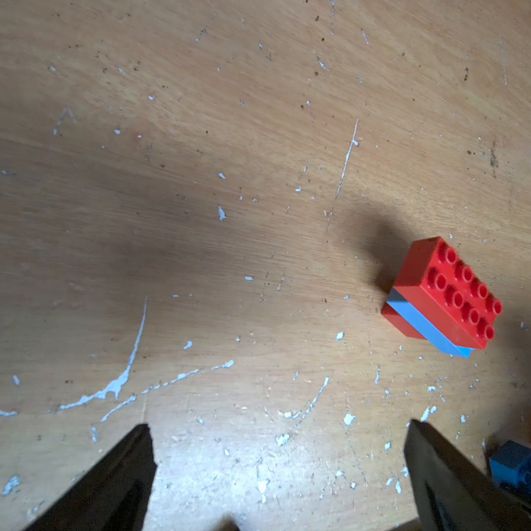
How far forward until the jaws are level with the red toy brick at (438, 282), in mm?
82 millimetres

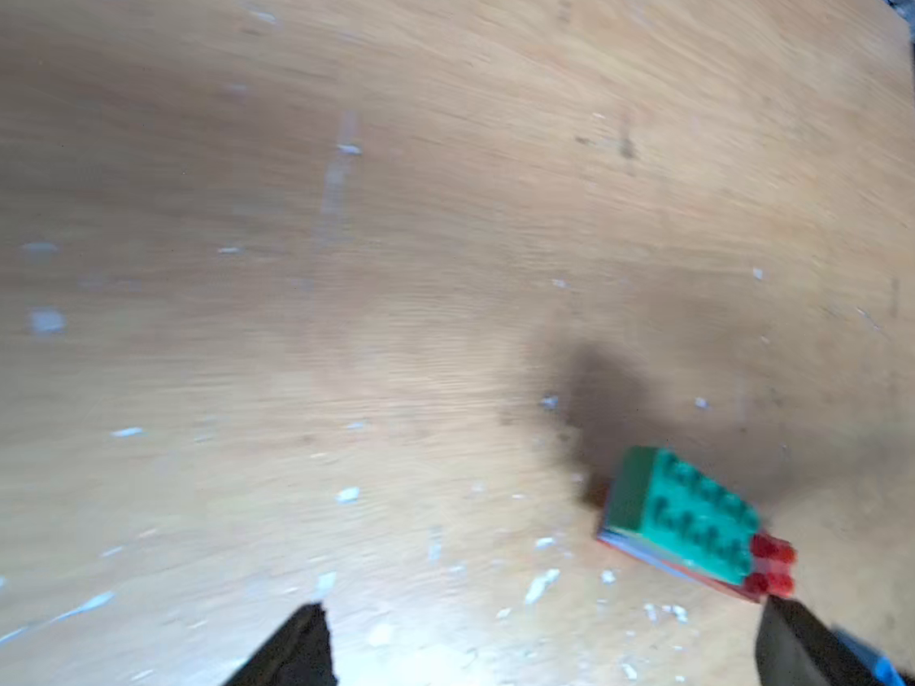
How far forward until the jaws are level with the green brick at (673, 513), in mm?
93 millimetres

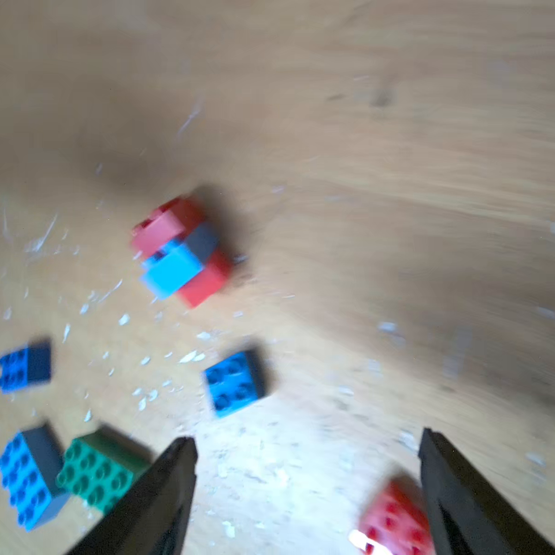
How far forward until the jaws are level with the small dark-blue square studded brick at (234, 378), in mm?
90 millimetres

